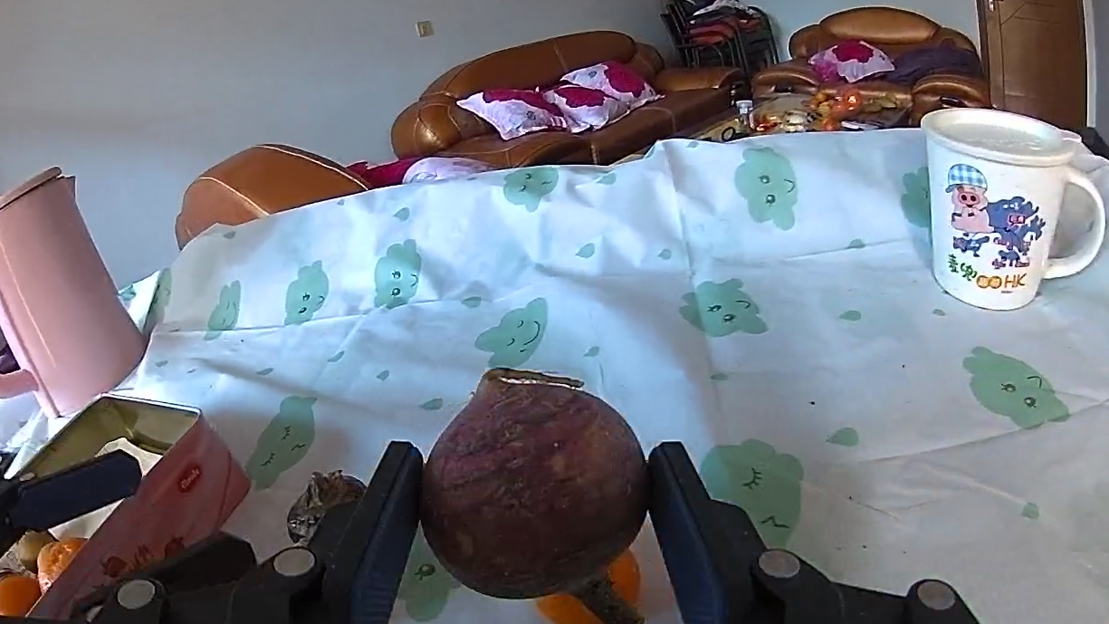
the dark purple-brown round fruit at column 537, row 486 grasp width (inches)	1.8
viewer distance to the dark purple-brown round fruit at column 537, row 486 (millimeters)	99
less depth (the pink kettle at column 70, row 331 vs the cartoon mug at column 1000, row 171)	cartoon mug
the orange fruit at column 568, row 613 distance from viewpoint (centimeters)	15.2
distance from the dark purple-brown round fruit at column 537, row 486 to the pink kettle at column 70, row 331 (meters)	0.516
